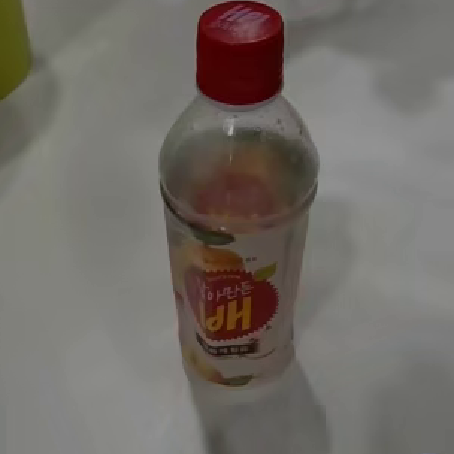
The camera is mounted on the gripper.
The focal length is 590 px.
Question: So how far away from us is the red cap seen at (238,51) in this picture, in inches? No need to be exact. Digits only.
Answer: 8

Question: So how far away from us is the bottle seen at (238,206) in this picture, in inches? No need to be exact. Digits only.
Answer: 9

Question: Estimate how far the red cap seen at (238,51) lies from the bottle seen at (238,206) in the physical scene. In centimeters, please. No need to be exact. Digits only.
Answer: 6

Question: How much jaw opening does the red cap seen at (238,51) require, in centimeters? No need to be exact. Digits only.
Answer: 3

